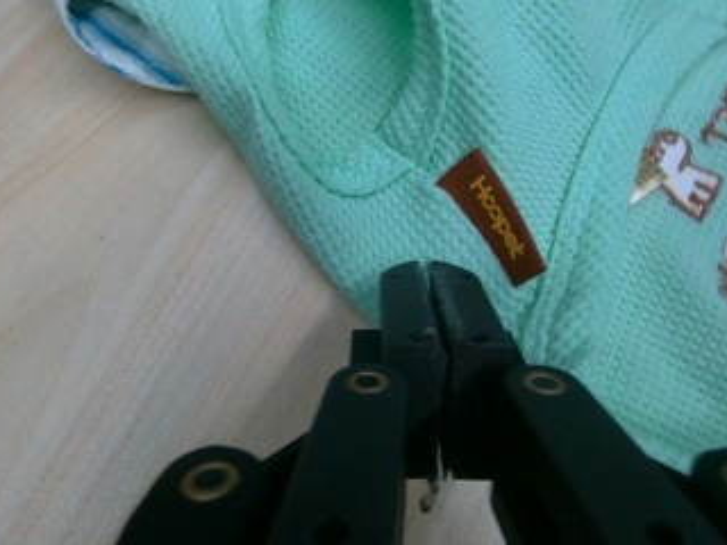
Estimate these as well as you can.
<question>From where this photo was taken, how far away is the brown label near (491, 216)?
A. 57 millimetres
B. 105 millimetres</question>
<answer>B.</answer>
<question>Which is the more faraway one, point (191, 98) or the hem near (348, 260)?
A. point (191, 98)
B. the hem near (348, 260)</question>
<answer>A.</answer>
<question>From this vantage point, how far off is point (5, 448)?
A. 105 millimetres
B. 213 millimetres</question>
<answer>A.</answer>
